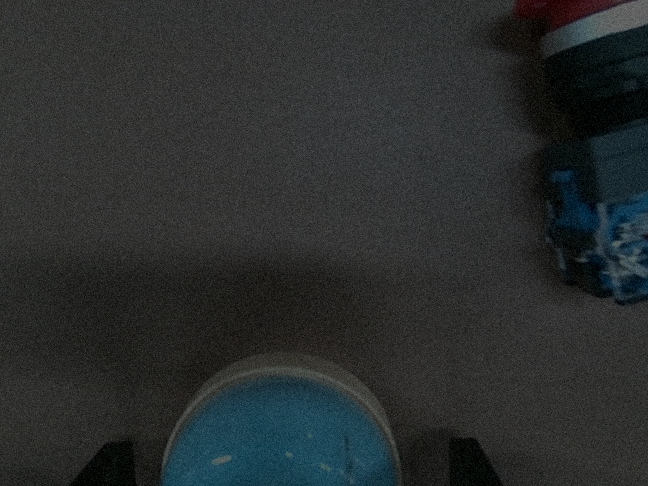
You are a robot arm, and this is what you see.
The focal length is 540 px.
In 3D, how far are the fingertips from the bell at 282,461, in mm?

approximately 51 mm

